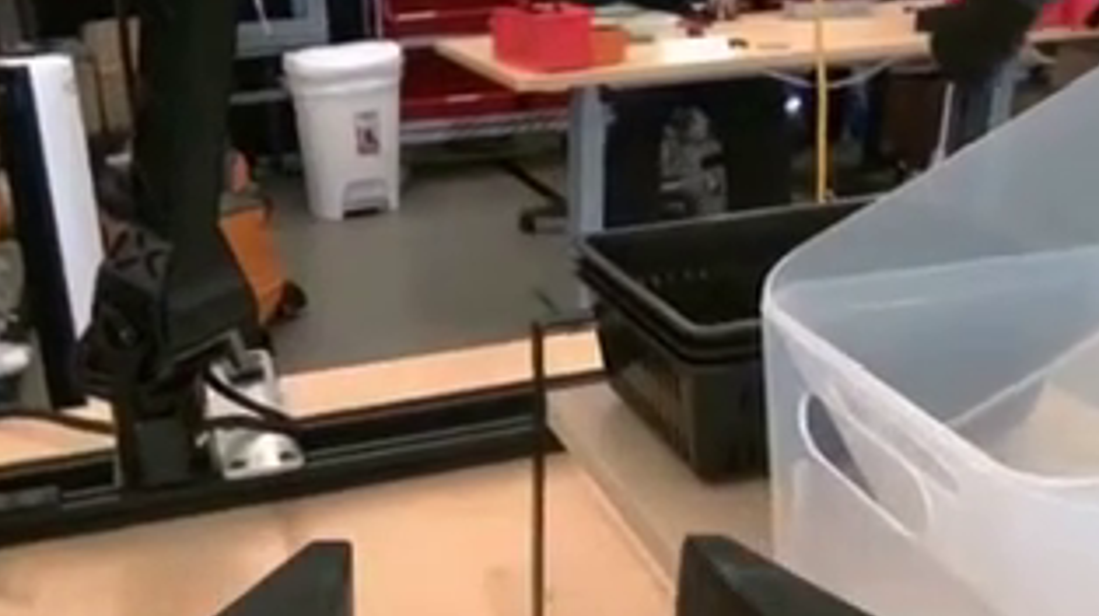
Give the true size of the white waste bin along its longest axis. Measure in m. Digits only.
0.55
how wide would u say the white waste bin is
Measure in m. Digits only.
0.35
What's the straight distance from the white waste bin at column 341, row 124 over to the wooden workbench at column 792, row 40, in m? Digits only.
1.62
